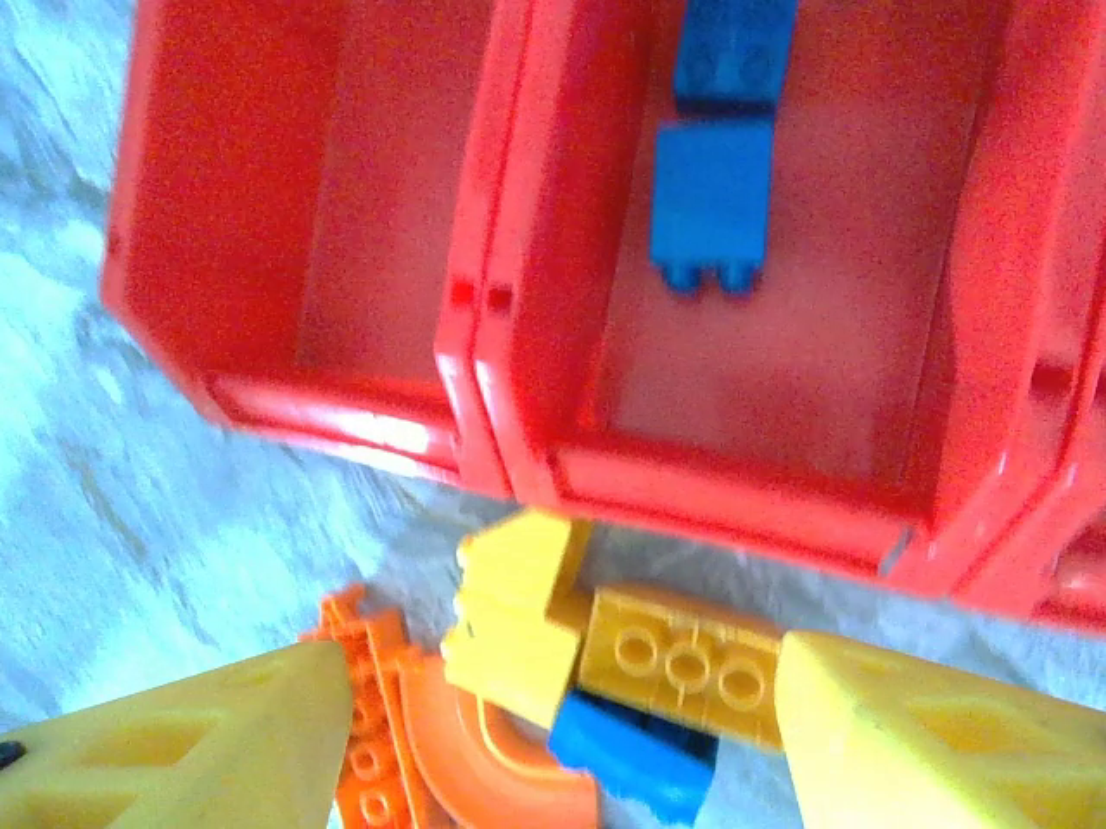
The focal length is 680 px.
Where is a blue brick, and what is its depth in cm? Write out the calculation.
Location: (735, 42)
Edges: (678, 56), (787, 56)
Apparent size = 787 - 678 = 109 px
True size ≈ 3.1 cm
Distance = focal length × true size / apparent size = 680 × 3.1 / 109 = 19.3 cm
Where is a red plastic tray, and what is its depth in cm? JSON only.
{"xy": [308, 156], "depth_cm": 24.8}
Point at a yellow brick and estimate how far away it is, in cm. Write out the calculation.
Location: (685, 660)
Edges: (673, 720), (706, 603)
Apparent size = √((706 - 673)² + (720 - 603)²) = 122 px
True size ≈ 3.6 cm
Distance = focal length × true size / apparent size = 680 × 3.6 / 122 = 20.1 cm
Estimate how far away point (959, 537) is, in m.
0.15
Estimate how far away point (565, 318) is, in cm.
18.8
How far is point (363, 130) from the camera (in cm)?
25.3
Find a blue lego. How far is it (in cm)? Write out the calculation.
Location: (647, 759)
Edges: (551, 731), (708, 785)
Apparent size = √((708 - 551)² + (785 - 731)²) = 166 px
True size ≈ 4.8 cm
Distance = focal length × true size / apparent size = 680 × 4.8 / 166 = 19.7 cm
